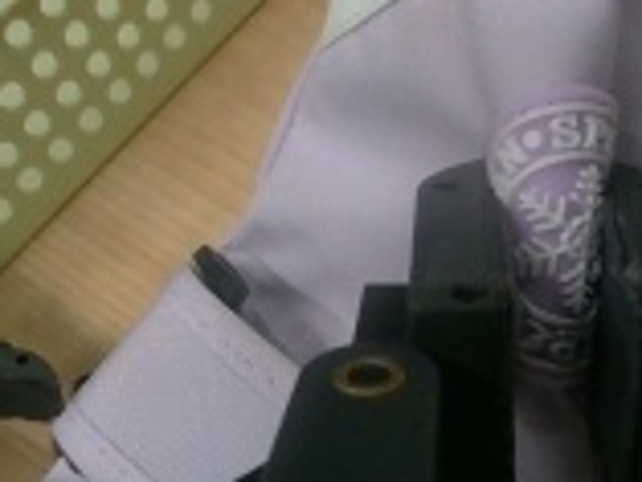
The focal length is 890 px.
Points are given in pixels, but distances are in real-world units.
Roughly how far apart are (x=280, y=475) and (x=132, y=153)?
11.96 inches

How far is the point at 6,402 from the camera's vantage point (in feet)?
0.829

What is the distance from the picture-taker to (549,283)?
9.0 cm

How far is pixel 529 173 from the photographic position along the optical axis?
9.1 cm

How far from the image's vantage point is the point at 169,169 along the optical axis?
34.3cm

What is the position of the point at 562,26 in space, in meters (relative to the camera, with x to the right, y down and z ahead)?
(0.025, -0.023, 0.090)

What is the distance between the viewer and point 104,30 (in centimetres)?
32.1

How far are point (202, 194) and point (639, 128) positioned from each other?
243mm

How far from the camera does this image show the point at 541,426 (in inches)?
3.62

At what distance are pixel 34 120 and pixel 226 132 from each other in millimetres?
67

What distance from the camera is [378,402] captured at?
0.224ft

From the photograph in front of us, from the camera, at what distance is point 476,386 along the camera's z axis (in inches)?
3.02

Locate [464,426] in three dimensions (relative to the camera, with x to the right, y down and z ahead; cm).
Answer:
(1.3, 1.6, 7.8)

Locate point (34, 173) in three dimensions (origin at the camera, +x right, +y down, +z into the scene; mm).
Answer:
(-99, -24, 331)

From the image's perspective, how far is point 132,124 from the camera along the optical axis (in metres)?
0.353
